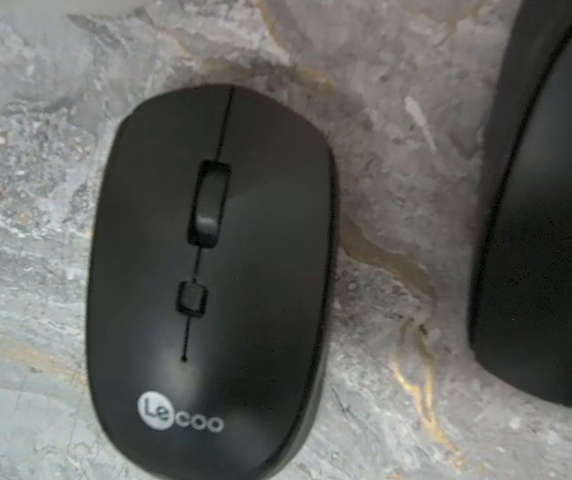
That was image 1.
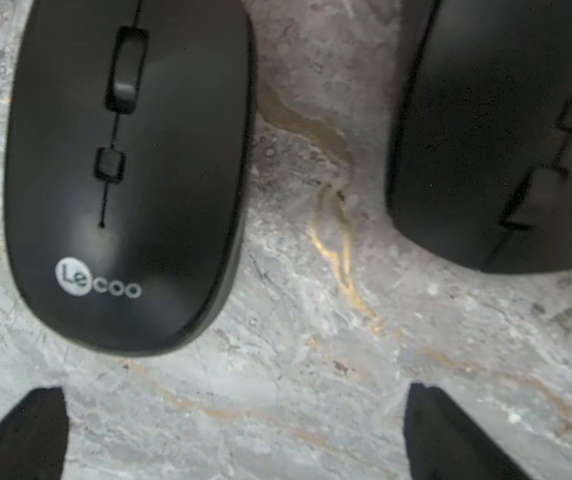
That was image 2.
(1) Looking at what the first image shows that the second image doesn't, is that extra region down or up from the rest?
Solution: up
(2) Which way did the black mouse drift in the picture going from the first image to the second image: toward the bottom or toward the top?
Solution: toward the top
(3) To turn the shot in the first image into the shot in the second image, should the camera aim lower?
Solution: yes
